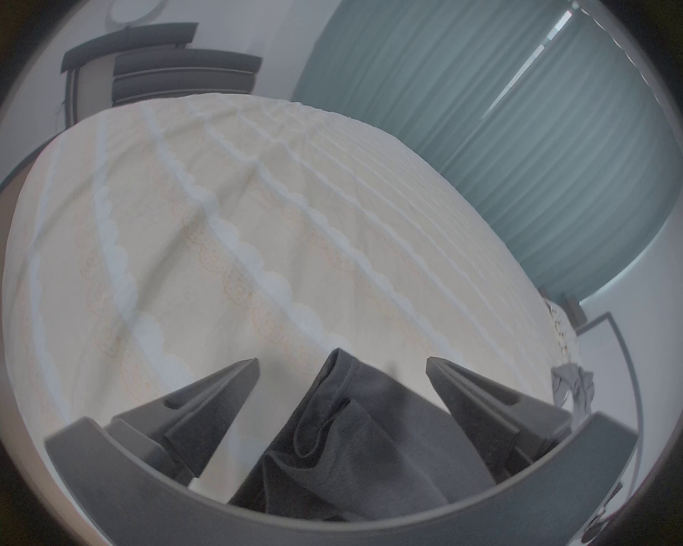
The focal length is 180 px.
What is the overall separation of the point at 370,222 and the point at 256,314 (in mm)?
160

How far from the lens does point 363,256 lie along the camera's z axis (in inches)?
6.75

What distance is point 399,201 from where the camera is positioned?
11.68 inches

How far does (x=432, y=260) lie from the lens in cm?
23.6

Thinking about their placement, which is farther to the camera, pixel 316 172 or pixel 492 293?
pixel 492 293

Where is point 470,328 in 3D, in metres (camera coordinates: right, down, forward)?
(0.163, 0.070, 0.197)

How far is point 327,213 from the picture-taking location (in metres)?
0.18

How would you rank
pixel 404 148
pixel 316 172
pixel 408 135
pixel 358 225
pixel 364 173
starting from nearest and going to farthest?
pixel 358 225 → pixel 316 172 → pixel 364 173 → pixel 404 148 → pixel 408 135

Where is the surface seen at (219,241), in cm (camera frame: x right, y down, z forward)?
(-8.2, -2.1, 11.1)

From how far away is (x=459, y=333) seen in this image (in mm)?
182

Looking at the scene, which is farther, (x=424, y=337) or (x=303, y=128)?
(x=303, y=128)

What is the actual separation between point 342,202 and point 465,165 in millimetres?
1393

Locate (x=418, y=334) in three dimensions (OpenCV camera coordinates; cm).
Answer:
(6.9, 5.5, 15.2)

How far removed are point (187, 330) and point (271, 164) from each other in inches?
7.29

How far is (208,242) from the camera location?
0.11 metres

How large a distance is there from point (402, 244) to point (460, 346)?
0.448 feet

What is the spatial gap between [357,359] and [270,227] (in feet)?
0.38

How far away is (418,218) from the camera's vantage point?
0.30m

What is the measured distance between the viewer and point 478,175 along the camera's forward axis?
101.7 cm

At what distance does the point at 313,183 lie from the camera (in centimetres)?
19.9

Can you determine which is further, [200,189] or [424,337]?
[424,337]

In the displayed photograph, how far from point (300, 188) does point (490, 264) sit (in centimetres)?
48.8

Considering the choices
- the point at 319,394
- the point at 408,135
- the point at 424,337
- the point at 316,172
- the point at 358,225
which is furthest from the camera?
the point at 408,135
